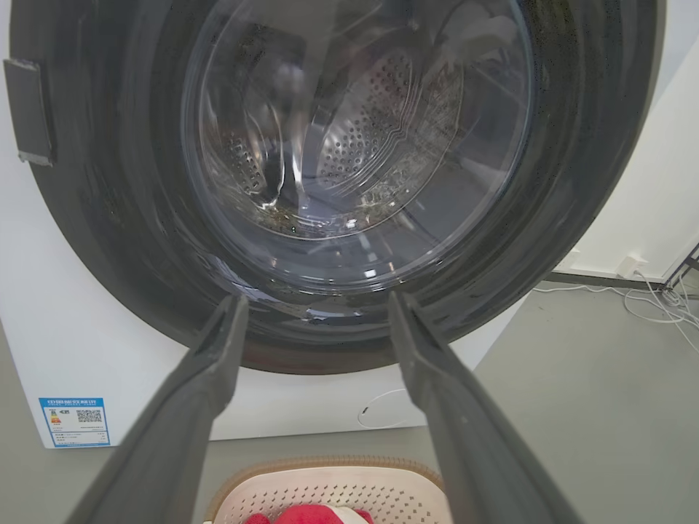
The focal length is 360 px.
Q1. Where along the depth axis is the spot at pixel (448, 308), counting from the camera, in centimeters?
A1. roughly 40.3 centimeters

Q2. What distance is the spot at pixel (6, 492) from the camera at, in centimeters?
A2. roughly 38.7 centimeters

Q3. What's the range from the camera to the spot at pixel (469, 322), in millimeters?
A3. roughly 414 millimeters

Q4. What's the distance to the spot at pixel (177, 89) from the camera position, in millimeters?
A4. roughly 233 millimeters

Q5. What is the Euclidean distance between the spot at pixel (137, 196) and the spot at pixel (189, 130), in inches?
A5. roughly 2.5 inches

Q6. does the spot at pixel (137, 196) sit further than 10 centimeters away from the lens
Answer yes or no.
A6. yes

